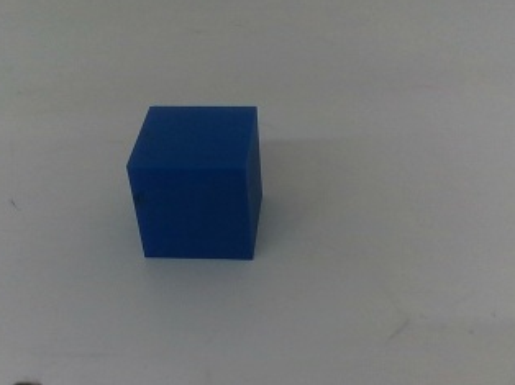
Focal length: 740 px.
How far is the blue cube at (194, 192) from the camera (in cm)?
33.8
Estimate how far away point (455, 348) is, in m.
0.286
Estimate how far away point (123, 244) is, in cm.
35.0
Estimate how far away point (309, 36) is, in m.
0.516
